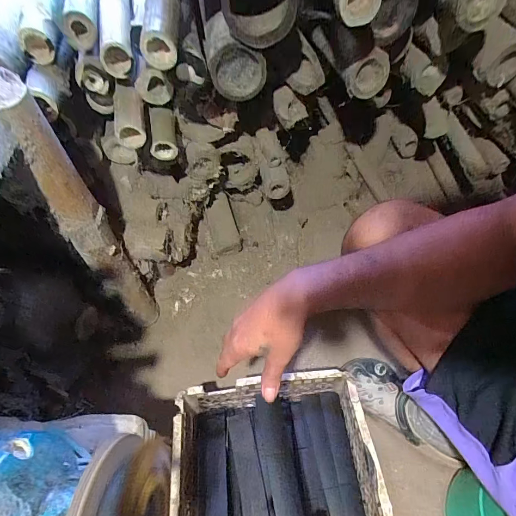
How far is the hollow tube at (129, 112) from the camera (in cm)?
55.8
